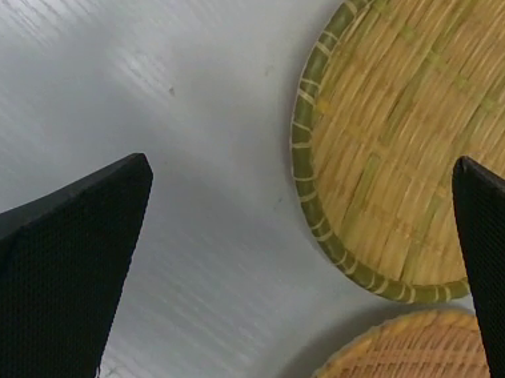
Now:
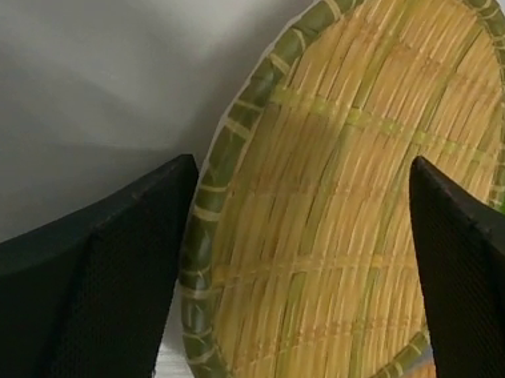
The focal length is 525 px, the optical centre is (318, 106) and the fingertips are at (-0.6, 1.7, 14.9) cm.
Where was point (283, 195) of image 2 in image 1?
[373, 85]
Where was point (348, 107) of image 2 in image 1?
[428, 47]
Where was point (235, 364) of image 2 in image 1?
[318, 181]
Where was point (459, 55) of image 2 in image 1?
out of view
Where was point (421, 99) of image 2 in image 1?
[491, 71]
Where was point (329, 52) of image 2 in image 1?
out of view
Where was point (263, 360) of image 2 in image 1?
[338, 198]
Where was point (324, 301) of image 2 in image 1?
[392, 194]
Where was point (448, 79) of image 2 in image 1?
out of view
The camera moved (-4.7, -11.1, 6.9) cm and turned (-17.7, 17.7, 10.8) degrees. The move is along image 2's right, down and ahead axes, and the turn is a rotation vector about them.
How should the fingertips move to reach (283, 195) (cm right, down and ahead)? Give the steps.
Same point in image 1: (373, 85)
Lens distortion: small
With the camera's turn undone = (373, 85) rotated by (17.7, -17.7, -10.8) degrees = (185, -82)
Parallax in y = -82 - 195 = -277 px
Pixels from centre = -82 - 106 = -188 px
Depth = (focal length · move down - pixels from centre · move ahead) / parallax = (525 · (-11.1) - (-188) · 6.9) / (-277) = (-5827.5 - (-1297.2)) / (-277) = -4530.3 / (-277) = 16.4 cm
Right of the camera = (x - centre x) · depth / focal length = (283 - 318) · 16.4 / 525 = -1.1 cm
Down from the camera = (y - centre y) · depth / focal length = (195 - 106) · 16.4 / 525 = 2.8 cm
Offset = (right, down, depth) - fingertips = (-1.1, 2.8, 16.4) - (-0.6, 1.7, 14.9) = (-0.5, 1.1, 1.5) cm
Is that point where the fingertips would close? no
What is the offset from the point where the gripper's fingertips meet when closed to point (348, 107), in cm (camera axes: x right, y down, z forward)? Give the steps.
Same point in image 1: (428, 47)
Lens distortion: small
With the camera's turn undone = (428, 47) rotated by (17.7, -17.7, -10.8) degrees = (236, -133)
Parallax in y = -133 - 107 = -240 px
Pixels from centre = -133 - 106 = -239 px
Depth = (focal length · move down - pixels from centre · move ahead) / parallax = (525 · (-11.1) - (-239) · 6.9) / (-240) = (-5827.5 - (-1649.1)) / (-240) = -4178.4 / (-240) = 17.4 cm
Right of the camera = (x - centre x) · depth / focal length = (348 - 318) · 17.4 / 525 = 1.0 cm
Down from the camera = (y - centre y) · depth / focal length = (107 - 106) · 17.4 / 525 = 0.0 cm
Offset = (right, down, depth) - fingertips = (1.0, 0.0, 17.4) - (-0.6, 1.7, 14.9) = (1.6, -1.7, 2.5) cm
Is that point where the fingertips would close? no
